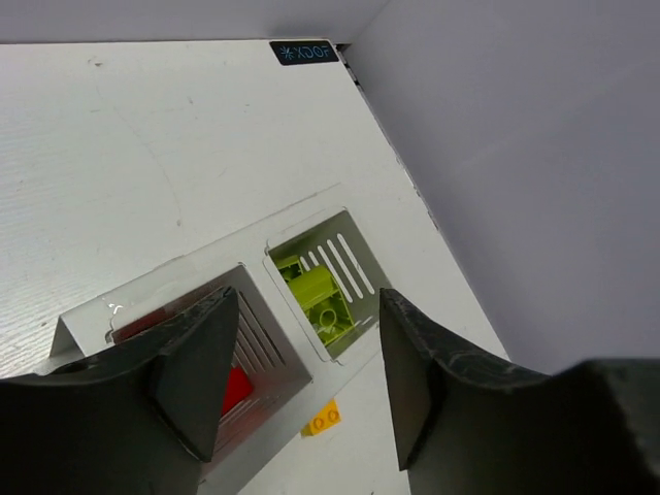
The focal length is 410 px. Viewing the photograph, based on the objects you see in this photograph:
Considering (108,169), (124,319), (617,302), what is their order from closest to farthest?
(124,319) < (108,169) < (617,302)

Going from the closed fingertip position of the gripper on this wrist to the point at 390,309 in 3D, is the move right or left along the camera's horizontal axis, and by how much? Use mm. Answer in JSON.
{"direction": "right", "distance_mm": 26}

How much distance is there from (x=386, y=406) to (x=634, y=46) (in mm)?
437

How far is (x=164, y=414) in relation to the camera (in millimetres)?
82

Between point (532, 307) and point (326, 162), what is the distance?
1.158ft

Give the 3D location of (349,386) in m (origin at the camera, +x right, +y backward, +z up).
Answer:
(0.026, -0.389, -0.130)

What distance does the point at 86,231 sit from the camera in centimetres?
30.0

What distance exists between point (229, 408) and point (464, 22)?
0.507 meters

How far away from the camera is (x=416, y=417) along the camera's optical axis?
88 millimetres

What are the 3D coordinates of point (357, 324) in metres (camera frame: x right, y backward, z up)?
(0.025, -0.286, -0.052)

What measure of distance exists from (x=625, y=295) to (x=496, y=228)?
16.8 centimetres

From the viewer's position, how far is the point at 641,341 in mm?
488

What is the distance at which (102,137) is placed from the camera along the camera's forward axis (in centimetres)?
33.0

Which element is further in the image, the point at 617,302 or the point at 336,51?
the point at 336,51

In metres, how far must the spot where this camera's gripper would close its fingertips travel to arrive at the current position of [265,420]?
0.085

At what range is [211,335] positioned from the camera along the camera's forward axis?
11.4cm

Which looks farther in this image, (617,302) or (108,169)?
(617,302)

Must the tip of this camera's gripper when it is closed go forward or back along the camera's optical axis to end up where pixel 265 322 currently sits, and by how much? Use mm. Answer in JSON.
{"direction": "forward", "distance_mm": 78}

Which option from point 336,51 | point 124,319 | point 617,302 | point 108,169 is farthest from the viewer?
point 336,51

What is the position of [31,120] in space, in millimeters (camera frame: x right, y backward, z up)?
(-220, -303, 99)

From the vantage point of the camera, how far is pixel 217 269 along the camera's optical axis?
0.209 meters

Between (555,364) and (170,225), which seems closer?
(170,225)

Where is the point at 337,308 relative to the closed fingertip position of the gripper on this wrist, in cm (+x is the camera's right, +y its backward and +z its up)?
(1.6, -13.4, -2.3)

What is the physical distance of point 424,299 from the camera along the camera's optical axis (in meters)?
0.491

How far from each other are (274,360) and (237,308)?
100 mm

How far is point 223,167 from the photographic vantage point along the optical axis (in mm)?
388

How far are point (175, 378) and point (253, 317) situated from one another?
0.147 m
